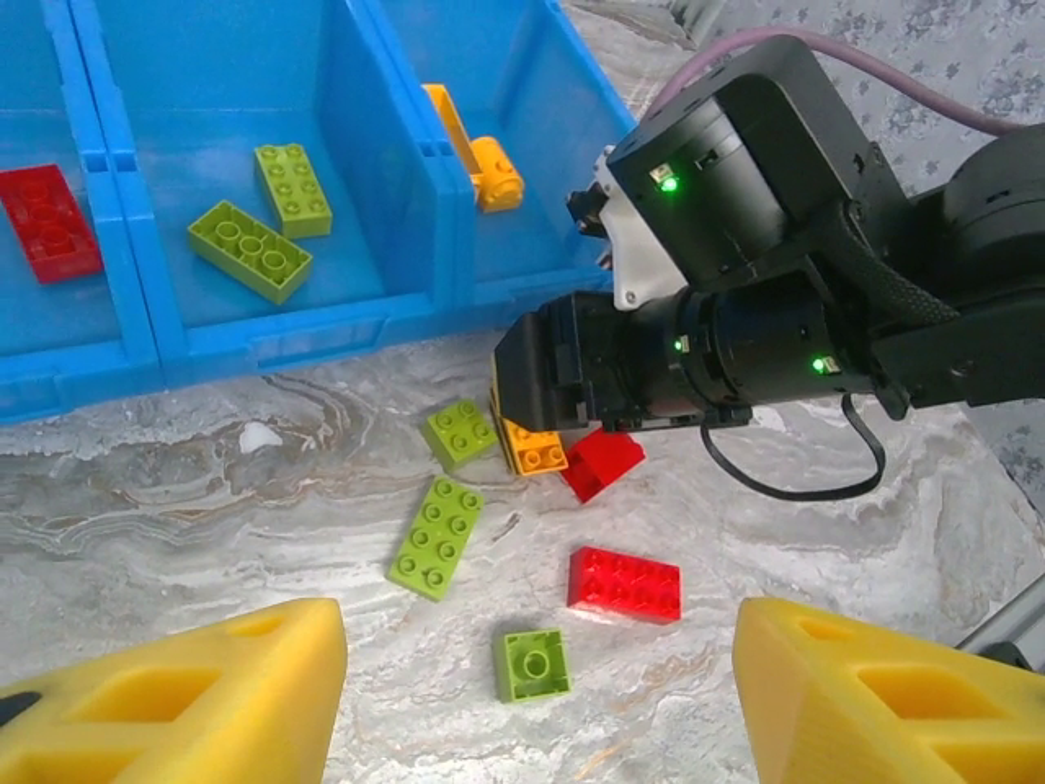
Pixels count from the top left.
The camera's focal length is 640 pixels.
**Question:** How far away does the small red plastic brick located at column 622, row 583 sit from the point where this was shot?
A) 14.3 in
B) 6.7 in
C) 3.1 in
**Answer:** A

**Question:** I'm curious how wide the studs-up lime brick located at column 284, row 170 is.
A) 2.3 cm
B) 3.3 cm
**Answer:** B

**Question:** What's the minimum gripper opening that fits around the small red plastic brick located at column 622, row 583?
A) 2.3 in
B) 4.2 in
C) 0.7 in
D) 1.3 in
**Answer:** D

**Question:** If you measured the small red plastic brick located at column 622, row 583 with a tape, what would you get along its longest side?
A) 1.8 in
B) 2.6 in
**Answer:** B

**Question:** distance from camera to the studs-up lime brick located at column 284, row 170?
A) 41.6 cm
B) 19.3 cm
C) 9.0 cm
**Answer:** A

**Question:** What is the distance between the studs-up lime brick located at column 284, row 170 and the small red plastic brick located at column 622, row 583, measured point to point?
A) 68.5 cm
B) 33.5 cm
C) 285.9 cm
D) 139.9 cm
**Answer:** B

